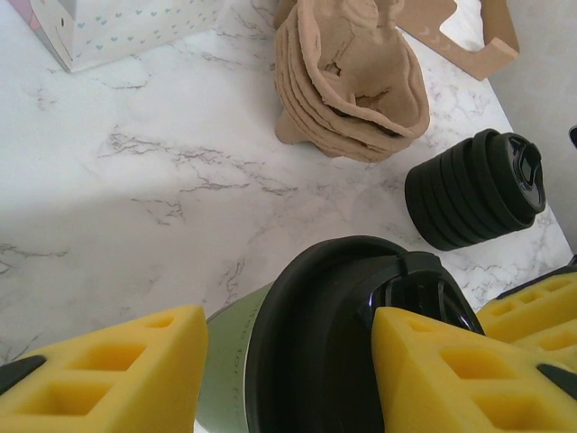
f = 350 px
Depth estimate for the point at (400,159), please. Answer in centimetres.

34.2 centimeters.

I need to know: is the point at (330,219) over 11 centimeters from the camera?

Yes.

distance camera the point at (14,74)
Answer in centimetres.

17.8 centimeters.

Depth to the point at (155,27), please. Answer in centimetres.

20.6 centimeters.

